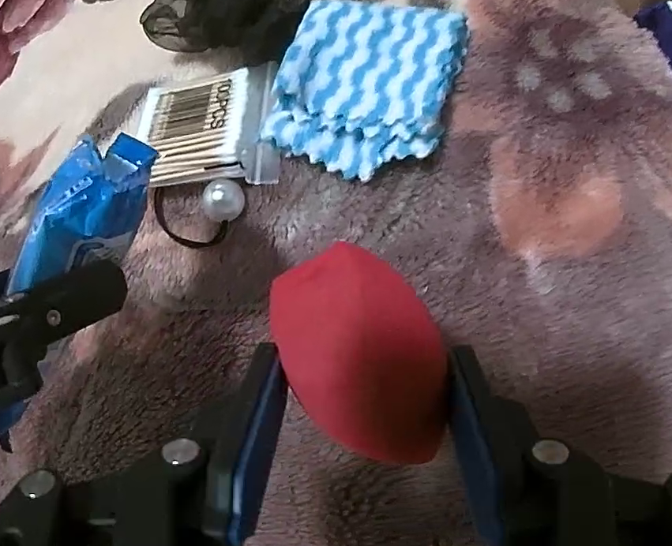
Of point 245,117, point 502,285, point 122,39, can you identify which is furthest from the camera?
point 122,39

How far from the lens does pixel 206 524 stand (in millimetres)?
68

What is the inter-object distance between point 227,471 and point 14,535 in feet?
0.126

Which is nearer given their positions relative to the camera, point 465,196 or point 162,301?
point 465,196

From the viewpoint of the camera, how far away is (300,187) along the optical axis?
0.251 meters

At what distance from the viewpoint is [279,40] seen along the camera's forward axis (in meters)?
0.250

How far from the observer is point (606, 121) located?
19.9 centimetres

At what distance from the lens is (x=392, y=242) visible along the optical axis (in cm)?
22.7

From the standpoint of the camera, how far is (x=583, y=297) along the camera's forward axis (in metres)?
0.182

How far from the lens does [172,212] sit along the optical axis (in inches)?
10.67

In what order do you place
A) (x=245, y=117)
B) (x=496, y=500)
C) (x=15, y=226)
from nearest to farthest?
(x=496, y=500) → (x=245, y=117) → (x=15, y=226)

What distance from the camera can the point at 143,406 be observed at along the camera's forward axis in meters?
0.235

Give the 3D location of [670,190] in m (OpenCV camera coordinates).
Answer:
(0.153, -0.036, 0.183)

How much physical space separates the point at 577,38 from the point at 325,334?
22.0 cm

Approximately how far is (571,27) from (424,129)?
0.375ft

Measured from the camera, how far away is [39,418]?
26.0cm

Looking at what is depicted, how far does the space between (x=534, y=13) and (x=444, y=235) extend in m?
0.142

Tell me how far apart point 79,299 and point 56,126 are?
0.305 metres

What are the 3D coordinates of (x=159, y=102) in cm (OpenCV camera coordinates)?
(-10.8, -10.2, 27.0)

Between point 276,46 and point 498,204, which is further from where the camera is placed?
point 276,46

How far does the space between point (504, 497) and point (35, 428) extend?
295 mm

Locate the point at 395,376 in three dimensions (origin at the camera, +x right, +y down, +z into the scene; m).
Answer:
(0.013, 0.022, 0.103)

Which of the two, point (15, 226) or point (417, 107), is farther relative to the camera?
point (15, 226)
